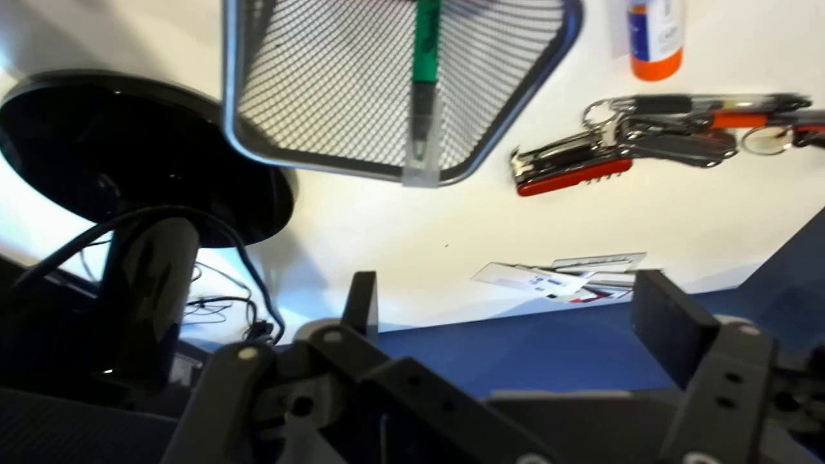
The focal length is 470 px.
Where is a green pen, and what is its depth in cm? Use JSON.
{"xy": [425, 121], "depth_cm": 18.4}
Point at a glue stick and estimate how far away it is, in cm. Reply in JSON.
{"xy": [648, 65], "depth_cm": 25.7}
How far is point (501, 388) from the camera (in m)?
0.698
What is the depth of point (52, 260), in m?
0.252
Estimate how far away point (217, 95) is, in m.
0.299
